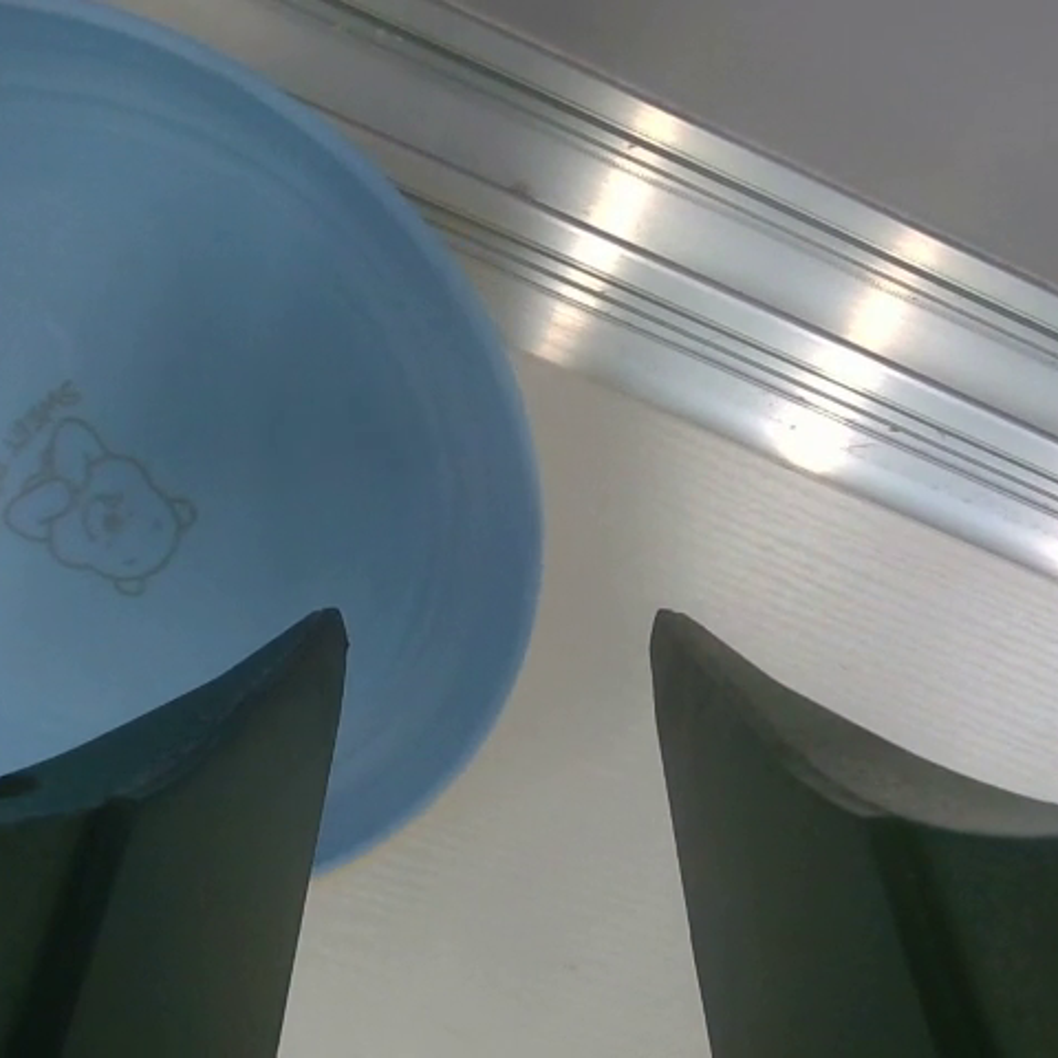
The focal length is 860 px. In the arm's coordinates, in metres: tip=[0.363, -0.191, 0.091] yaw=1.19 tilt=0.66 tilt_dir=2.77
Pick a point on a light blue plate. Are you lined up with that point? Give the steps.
Light blue plate: at (150, 391)
Where the gripper would land if it went straight down: (496, 570)
Error right in the image ~ -0.078 m
Error up in the image ~ 0.041 m
Image right, in the arm's axes = (cos(yaw), sin(yaw)) = (cos(1.19), sin(1.19)) = (0.372, 0.928)
Image up, in the arm's axes = (-sin(yaw), cos(yaw)) = (-0.928, 0.372)
Move = error right * image right + error up * image up = -0.078 * (0.372, 0.928) + 0.041 * (-0.928, 0.372) = (-0.067, -0.057) m
Goal = tip + move = (0.363, -0.191) + (-0.067, -0.057) = (0.296, -0.248) m
Distance to move = sqrt((-0.067)**2 + (-0.057)**2) = 0.088 m
Lined up (within 0.02 m)? 0.088 >= 0.02, so no
